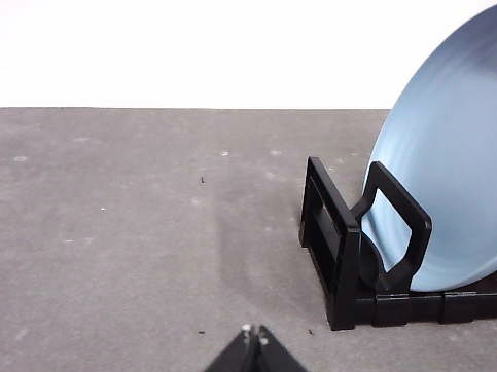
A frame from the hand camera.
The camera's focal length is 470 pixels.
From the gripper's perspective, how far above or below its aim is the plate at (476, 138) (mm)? 27 mm up
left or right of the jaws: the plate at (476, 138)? right
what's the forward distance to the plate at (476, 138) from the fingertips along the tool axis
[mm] roughly 232 mm
